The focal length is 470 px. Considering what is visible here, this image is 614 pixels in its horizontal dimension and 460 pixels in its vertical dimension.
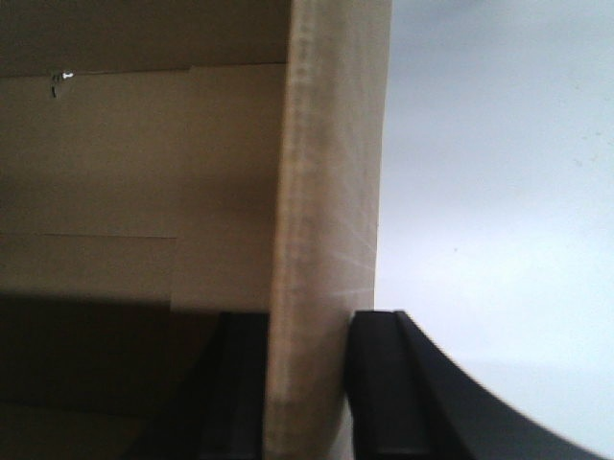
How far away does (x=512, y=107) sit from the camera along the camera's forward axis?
576mm

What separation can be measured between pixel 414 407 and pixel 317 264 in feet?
0.09

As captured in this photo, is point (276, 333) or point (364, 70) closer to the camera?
point (276, 333)

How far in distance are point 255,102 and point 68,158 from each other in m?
0.16

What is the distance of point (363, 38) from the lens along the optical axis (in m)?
0.12

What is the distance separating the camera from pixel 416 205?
0.54m

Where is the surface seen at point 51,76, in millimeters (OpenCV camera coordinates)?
(-213, -116, 401)

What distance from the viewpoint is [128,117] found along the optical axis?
0.38 m

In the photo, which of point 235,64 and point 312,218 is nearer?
point 312,218

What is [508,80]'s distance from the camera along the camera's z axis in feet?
1.96

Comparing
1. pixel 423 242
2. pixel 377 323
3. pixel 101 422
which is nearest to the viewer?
pixel 377 323

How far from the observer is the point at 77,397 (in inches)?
13.84

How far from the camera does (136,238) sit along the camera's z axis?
36.1 centimetres

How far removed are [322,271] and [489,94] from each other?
1.895 ft

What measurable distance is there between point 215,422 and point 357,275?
0.216 feet

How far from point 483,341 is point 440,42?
1.328 feet

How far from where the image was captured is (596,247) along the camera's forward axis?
1.563ft

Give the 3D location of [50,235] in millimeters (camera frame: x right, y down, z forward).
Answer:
(-202, 17, 378)

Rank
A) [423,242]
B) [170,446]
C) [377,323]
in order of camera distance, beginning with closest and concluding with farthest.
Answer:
[170,446] < [377,323] < [423,242]

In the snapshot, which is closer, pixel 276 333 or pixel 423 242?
pixel 276 333

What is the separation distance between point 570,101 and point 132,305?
53.1cm

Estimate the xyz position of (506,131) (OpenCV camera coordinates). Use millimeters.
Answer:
(234, -97, 560)

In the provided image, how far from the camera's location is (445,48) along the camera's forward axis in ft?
2.10
